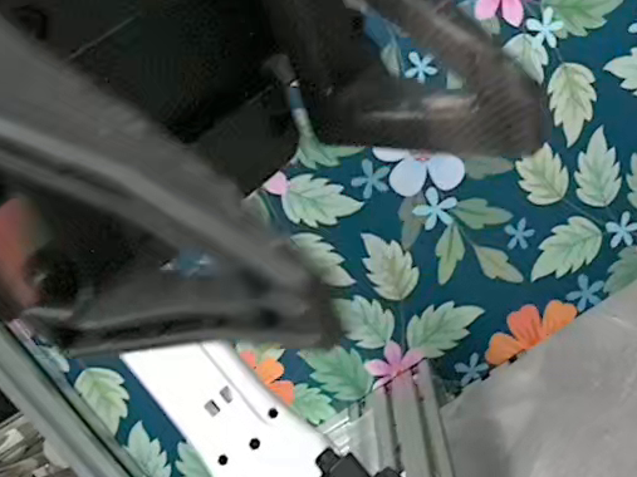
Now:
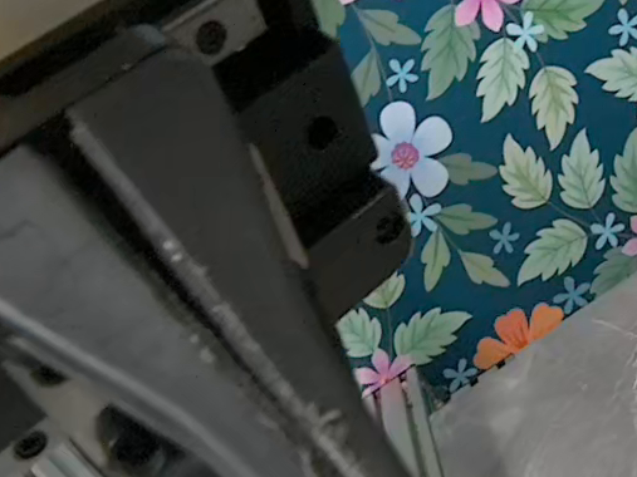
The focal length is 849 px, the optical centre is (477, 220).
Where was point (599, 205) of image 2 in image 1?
[615, 203]
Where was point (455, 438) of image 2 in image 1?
[465, 431]
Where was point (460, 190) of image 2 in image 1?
[476, 184]
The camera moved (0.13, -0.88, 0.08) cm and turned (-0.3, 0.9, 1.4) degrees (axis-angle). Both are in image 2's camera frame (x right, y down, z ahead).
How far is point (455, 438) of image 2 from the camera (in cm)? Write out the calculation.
In image 1: (465, 431)
Lens distortion: small, but non-square pixels can throw off triangulation
Depth ≈ 70.3 cm
